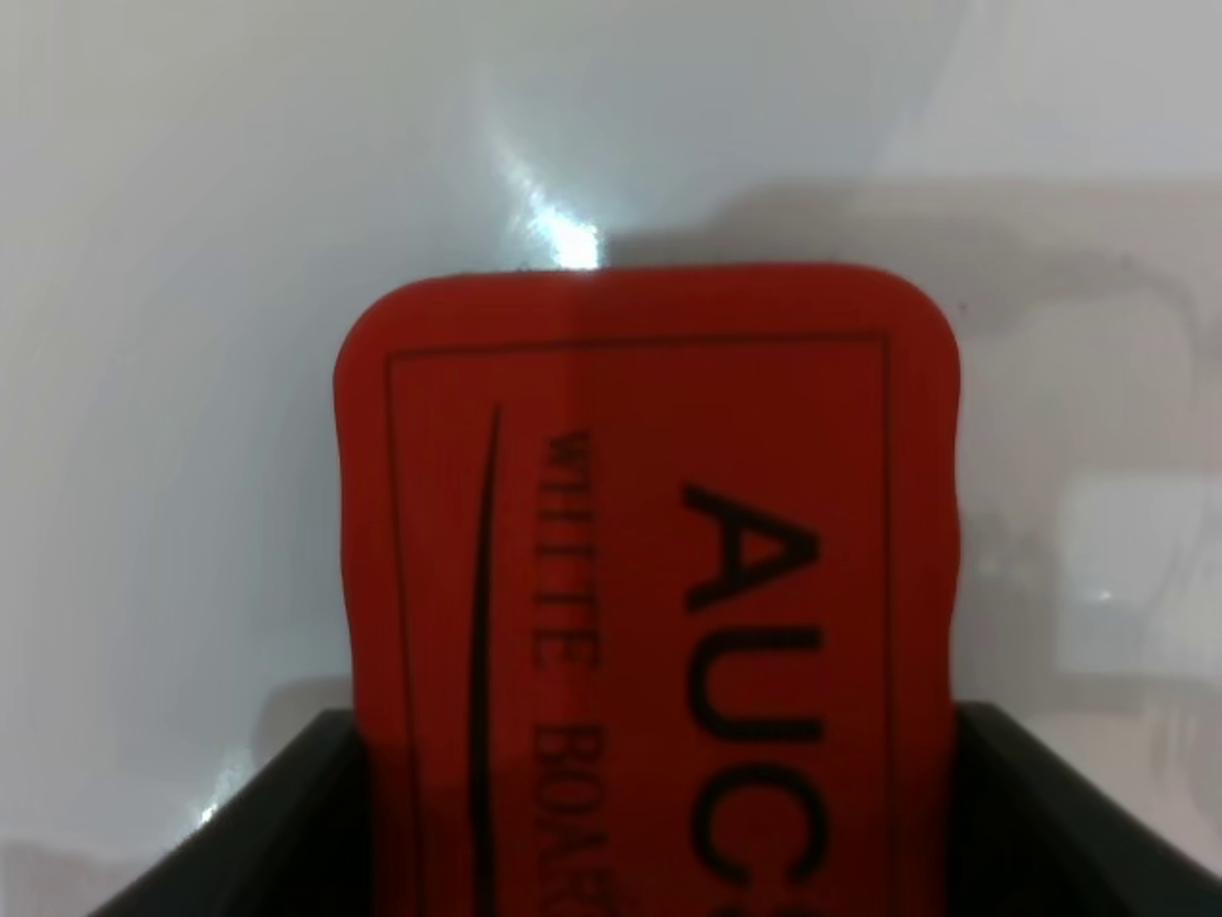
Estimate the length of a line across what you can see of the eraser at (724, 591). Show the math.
True span ≈ 5.1 cm
Opposite edges: (346, 591), (953, 591)
Span in pixels = 953 - 346 = 607 px
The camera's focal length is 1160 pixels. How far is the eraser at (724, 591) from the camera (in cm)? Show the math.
Distance = focal length * true span / span in pixels = 1160 * 5.1 / 607 = 9.7 cm
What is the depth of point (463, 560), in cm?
9.7
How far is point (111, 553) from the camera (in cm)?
12.2
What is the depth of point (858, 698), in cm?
9.7
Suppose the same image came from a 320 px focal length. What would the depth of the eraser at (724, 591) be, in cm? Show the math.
Distance = focal length * true span / span in pixels = 320 * 5.1 / 607 = 2.7 cm
